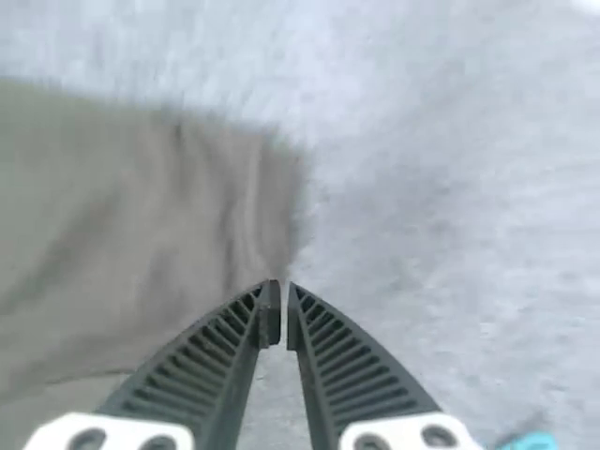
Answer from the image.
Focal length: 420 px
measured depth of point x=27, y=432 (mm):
201
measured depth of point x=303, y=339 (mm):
109
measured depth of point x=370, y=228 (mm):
237
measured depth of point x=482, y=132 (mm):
250
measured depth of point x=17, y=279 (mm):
197
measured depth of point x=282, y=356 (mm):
229
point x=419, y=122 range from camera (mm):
240
